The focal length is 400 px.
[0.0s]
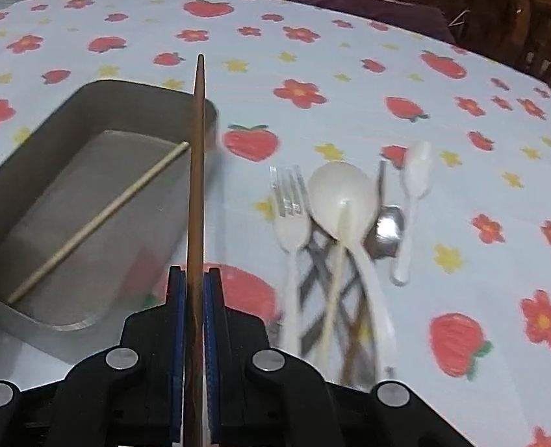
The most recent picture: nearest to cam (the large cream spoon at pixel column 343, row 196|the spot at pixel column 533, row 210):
The large cream spoon at pixel column 343, row 196.
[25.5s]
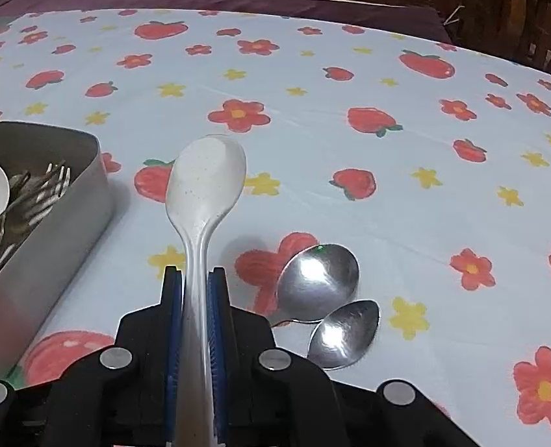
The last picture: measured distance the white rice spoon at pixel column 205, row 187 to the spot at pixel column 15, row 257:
106mm.
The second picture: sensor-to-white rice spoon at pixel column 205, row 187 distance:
147mm.
